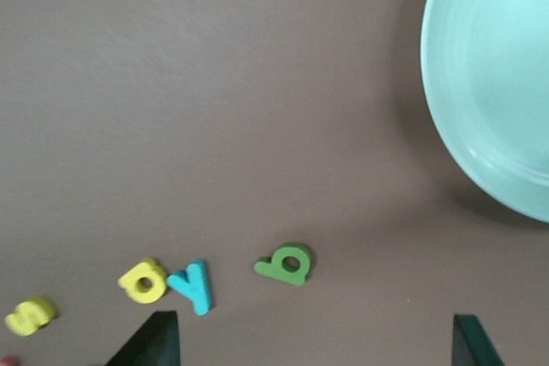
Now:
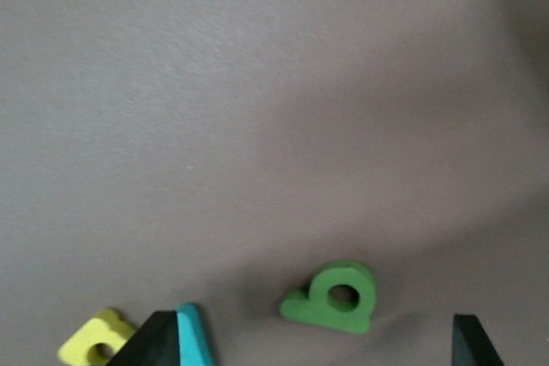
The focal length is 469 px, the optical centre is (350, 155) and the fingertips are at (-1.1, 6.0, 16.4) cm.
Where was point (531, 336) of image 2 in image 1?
[398, 297]
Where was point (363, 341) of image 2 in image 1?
[301, 291]
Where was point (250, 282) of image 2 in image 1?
[237, 247]
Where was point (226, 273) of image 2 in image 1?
[222, 241]
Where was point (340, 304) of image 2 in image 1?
[289, 267]
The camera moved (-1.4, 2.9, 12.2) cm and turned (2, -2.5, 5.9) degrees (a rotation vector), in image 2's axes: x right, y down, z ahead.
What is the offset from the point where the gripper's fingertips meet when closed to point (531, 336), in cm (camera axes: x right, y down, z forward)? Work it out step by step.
Same point in image 1: (398, 297)
Lens distortion: small
With the camera's turn undone = (398, 297) rotated by (-2, 2.5, -5.9) degrees = (435, 309)
Parallax in x = 435 - 531 = -96 px
Pixels from centre = 435 - 350 = 85 px
Depth = (focal length * move right - pixels from centre * move ahead) / parallax = (469 * (-1.4) - 85 * 12.2) / (-96) = (-656.6 - 1037) / (-96) = -1693.6 / (-96) = 17.6 cm
Right of the camera = (x - centre x) * depth / focal length = (531 - 350) * 17.6 / 469 = 6.8 cm
Down from the camera = (y - centre y) * depth / focal length = (336 - 155) * 17.6 / 469 = 6.8 cm
From the fingertips = (right, down, depth) - fingertips = (6.8, 6.8, 17.6) - (-1.1, 6.0, 16.4) = (7.9, 0.8, 1.2) cm
Between the fingers? no
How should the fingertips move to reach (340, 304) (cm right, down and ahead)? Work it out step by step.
Same point in image 1: (289, 267)
Lens distortion: small
With the camera's turn undone = (289, 267) rotated by (-2, 2.5, -5.9) degrees = (322, 289)
Parallax in x = 322 - 340 = -18 px
Pixels from centre = 322 - 350 = -28 px
Depth = (focal length * move right - pixels from centre * move ahead) / parallax = (469 * (-1.4) - (-28) * 12.2) / (-18) = (-656.6 - (-341.6)) / (-18) = -315 / (-18) = 17.5 cm
Right of the camera = (x - centre x) * depth / focal length = (340 - 350) * 17.5 / 469 = -0.4 cm
Down from the camera = (y - centre y) * depth / focal length = (304 - 155) * 17.5 / 469 = 5.6 cm
From the fingertips = (right, down, depth) - fingertips = (-0.4, 5.6, 17.5) - (-1.1, 6.0, 16.4) = (0.7, -0.4, 1.1) cm
Between the fingers? maybe
